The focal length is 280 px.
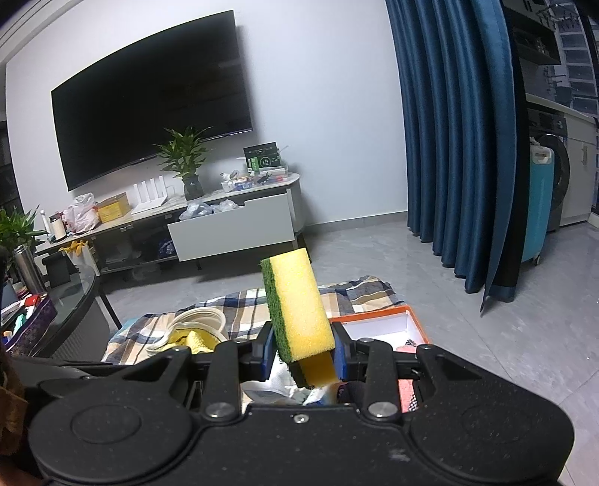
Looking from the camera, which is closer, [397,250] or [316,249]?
[397,250]

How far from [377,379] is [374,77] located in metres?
1.706

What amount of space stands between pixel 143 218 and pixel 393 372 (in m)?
1.463

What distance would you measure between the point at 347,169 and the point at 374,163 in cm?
17.1

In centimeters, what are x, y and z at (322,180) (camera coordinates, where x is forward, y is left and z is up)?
(160.9, -12.7, 47.5)

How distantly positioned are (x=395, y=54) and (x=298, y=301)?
1645 mm

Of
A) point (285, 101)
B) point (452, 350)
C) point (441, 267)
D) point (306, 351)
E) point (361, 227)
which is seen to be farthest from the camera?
point (361, 227)

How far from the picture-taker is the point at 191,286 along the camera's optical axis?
4.620 ft

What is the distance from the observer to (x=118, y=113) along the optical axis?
1224 millimetres

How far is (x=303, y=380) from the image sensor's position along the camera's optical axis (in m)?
0.130

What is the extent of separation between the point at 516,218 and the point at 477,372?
933 millimetres

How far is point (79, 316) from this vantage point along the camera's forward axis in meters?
0.511

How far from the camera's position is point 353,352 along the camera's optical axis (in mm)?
102

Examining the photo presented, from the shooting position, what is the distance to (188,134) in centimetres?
125.5

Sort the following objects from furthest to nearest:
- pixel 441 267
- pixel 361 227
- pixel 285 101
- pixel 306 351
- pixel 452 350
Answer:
pixel 361 227, pixel 285 101, pixel 441 267, pixel 452 350, pixel 306 351

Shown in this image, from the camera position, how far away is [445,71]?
0.806m

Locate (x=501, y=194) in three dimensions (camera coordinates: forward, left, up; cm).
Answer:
(70.4, -64.4, 21.0)

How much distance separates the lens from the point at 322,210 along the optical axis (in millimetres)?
1701

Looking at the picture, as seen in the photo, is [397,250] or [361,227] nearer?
[397,250]

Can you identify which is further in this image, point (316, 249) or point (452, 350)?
point (316, 249)

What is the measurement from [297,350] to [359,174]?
1.618 metres

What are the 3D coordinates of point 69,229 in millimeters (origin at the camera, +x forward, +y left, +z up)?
(1280, 1452, 194)

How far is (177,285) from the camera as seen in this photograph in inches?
56.79
